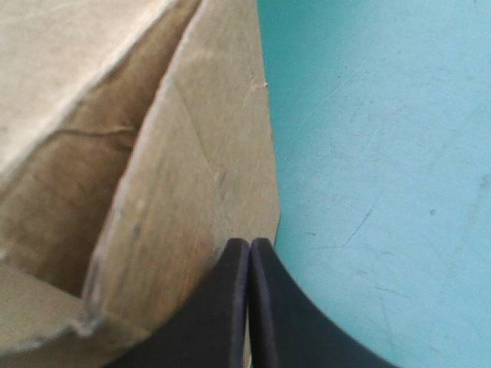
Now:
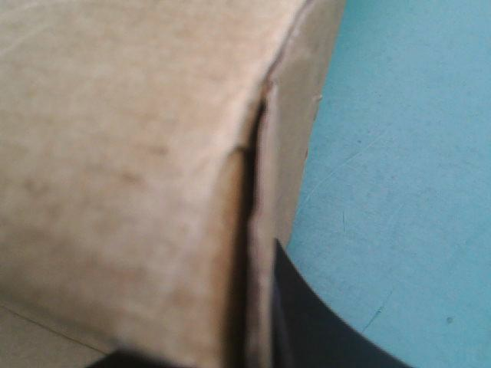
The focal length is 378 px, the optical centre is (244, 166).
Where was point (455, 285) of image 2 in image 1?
[435, 183]
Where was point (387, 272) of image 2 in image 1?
[373, 181]
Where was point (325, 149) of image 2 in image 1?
[309, 88]
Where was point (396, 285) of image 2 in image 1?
[382, 190]
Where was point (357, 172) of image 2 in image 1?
[340, 102]
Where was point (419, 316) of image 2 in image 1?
[405, 212]
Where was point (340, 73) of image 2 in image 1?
[316, 22]
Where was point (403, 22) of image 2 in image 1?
out of view
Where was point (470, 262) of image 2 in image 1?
[447, 162]
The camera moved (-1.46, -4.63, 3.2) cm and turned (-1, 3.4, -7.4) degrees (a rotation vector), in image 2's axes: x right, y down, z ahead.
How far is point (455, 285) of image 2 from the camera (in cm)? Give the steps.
Match in image 1: (435, 183)
Lens distortion: small
Without the rotation = (435, 183) rotated by (1, -3.4, 7.4) degrees = (404, 198)
Parallax in y = 198 - 285 = -87 px
Pixels from centre = 198 - 166 = 32 px
Depth = (focal length · move down - pixels from centre · move ahead) / parallax = (378 · (-4.63) - 32 · 3.2) / (-87) = (-1750.14 - 102.4) / (-87) = -1852.54 / (-87) = 21.3 cm
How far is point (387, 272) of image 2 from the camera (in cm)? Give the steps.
Match in image 1: (373, 181)
Lens distortion: small
Without the rotation = (373, 181) rotated by (1, -3.4, 7.4) degrees = (346, 189)
Parallax in y = 189 - 272 = -83 px
Pixels from centre = 189 - 166 = 23 px
Depth = (focal length · move down - pixels from centre · move ahead) / parallax = (378 · (-4.63) - 23 · 3.2) / (-83) = (-1750.14 - 73.6) / (-83) = -1823.74 / (-83) = 22.0 cm
